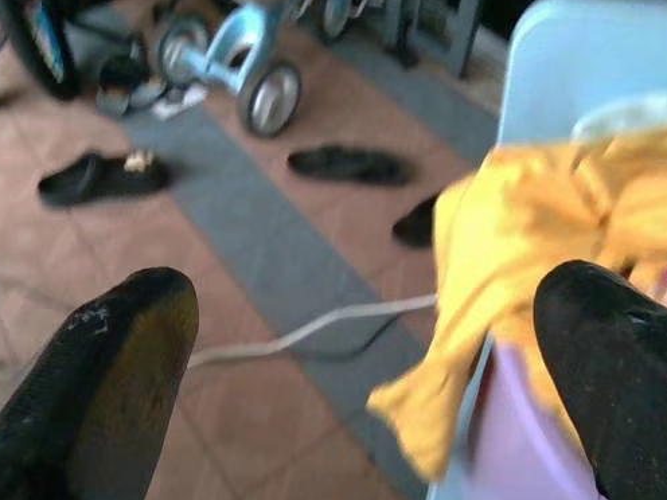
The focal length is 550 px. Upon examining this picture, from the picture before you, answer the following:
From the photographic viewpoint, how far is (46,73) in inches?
48.82

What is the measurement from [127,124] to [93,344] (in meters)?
1.326

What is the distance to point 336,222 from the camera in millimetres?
1105

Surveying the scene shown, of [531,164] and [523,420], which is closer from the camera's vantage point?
[523,420]

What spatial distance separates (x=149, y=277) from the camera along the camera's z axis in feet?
0.302

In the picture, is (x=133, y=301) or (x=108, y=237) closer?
(x=133, y=301)

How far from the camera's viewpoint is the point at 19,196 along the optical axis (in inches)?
45.82

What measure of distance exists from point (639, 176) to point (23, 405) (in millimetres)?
302

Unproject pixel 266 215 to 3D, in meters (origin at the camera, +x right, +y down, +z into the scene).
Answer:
(-0.134, -0.069, 1.118)

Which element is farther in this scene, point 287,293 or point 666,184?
point 287,293

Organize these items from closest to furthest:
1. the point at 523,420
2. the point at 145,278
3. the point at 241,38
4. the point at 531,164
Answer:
the point at 145,278, the point at 523,420, the point at 531,164, the point at 241,38

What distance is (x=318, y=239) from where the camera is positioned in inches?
42.61

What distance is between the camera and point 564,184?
0.971 feet

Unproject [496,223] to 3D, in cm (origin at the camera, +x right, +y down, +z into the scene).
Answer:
(9.2, -1.5, 30.8)

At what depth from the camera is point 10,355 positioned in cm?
96.0

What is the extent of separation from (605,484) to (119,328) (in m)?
0.073

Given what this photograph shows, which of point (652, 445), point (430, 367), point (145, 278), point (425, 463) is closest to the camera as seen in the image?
point (652, 445)

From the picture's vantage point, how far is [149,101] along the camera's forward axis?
1306 millimetres

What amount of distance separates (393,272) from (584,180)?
29.48 inches

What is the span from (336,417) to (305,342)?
0.142 m

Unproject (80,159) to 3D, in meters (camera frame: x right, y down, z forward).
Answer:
(-0.520, -0.186, 1.137)

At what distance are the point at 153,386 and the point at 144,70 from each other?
4.578 ft

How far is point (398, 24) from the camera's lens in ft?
4.459
